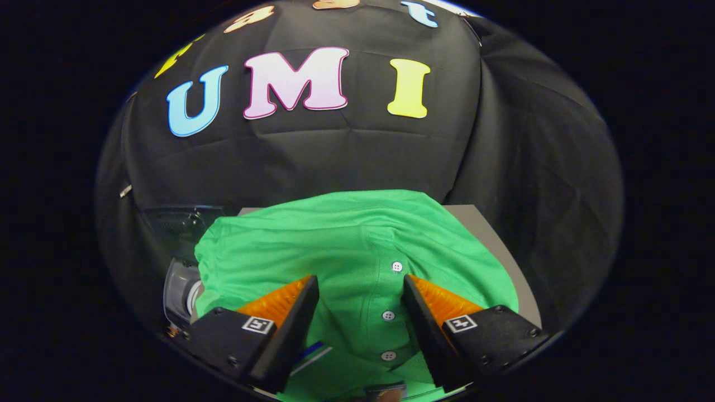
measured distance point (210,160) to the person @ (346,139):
Can't see any person.
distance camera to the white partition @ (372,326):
No white partition in this image.
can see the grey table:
True.
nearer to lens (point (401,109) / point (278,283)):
Point (278,283).
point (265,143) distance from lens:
542 millimetres.
